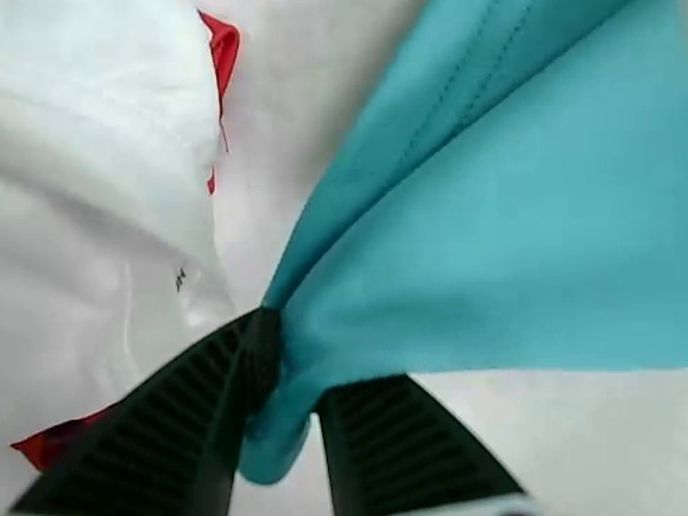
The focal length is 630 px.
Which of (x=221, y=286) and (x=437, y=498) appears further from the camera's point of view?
(x=221, y=286)

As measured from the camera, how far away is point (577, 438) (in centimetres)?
20.4

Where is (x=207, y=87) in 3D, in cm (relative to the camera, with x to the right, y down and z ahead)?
(-3.3, -4.1, 14.8)

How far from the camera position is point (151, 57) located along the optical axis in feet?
0.454

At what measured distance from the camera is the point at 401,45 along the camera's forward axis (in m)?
0.173

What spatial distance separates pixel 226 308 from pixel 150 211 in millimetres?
34

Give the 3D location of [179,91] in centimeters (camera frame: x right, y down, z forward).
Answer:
(-3.8, -3.8, 14.3)

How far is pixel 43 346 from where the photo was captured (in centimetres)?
17.0

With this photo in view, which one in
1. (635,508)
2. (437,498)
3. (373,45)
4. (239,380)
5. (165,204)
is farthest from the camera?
(635,508)

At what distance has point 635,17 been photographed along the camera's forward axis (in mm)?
153

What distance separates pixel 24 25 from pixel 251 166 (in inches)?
2.91

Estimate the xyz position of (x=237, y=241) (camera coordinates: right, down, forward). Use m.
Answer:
(-0.033, -0.005, 0.193)

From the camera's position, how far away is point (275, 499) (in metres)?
0.218

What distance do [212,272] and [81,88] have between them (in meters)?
0.050

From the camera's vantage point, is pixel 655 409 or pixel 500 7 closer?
pixel 500 7

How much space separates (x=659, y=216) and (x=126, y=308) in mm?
140

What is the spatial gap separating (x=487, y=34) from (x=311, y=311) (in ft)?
0.281

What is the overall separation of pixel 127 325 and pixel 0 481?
10.9 cm

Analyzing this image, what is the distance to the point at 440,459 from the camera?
3.65 inches

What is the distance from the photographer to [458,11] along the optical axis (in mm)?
160

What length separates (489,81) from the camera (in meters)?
0.163

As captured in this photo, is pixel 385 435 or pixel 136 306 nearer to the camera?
pixel 385 435

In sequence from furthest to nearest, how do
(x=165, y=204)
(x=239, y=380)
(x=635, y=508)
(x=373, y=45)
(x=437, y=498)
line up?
(x=635, y=508), (x=373, y=45), (x=165, y=204), (x=239, y=380), (x=437, y=498)
